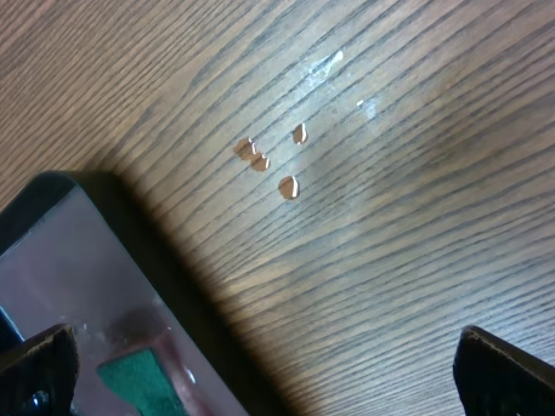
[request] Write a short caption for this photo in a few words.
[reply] Small spill beside a dark tray
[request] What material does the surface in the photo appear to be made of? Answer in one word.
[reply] Wood
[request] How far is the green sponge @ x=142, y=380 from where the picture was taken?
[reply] about 26.0 centimetres
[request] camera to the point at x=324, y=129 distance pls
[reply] about 21.5 centimetres
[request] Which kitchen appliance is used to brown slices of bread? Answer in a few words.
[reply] A toaster
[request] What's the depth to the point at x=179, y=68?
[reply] about 22.6 centimetres
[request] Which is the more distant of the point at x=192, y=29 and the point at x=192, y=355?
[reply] the point at x=192, y=355
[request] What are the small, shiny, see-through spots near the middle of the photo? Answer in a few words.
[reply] Drops of liquid
